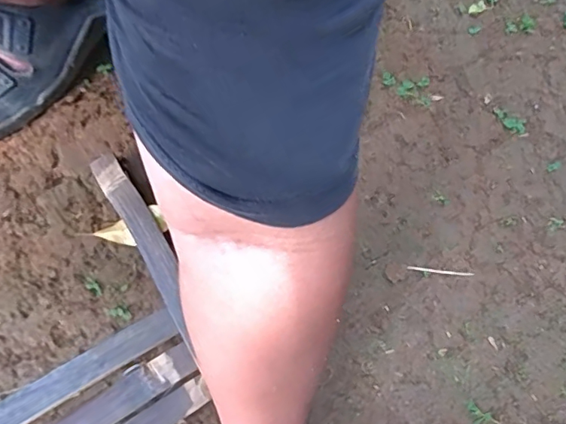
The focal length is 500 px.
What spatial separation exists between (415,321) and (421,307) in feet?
0.051

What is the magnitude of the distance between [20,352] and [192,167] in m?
0.380

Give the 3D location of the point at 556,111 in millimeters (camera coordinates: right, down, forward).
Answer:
(319, -119, 535)

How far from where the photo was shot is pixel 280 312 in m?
0.242

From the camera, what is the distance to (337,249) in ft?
0.763

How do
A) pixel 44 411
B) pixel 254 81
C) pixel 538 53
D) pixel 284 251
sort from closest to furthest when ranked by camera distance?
pixel 254 81, pixel 284 251, pixel 44 411, pixel 538 53

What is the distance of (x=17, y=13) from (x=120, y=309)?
31.2 centimetres

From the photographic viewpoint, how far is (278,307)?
24.1cm

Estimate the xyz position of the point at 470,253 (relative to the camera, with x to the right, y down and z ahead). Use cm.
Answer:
(18.9, 4.2, 47.1)

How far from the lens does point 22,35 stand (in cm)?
58.0

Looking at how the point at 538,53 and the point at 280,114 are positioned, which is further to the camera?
the point at 538,53

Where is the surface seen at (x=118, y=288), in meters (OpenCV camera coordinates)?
(-0.149, 0.074, 0.510)

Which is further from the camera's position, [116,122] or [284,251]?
[116,122]

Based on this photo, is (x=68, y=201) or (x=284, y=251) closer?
(x=284, y=251)

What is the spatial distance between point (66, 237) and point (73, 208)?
1.31 inches

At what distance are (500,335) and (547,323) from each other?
0.047 m

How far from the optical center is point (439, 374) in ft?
1.393

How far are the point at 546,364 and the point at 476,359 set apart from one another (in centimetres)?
6.5

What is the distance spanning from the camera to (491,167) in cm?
51.3

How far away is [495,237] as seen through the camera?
1.556 ft

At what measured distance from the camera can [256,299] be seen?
243 mm

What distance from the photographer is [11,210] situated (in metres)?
0.563

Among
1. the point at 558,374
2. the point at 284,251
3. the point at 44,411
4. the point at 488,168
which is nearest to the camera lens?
the point at 284,251
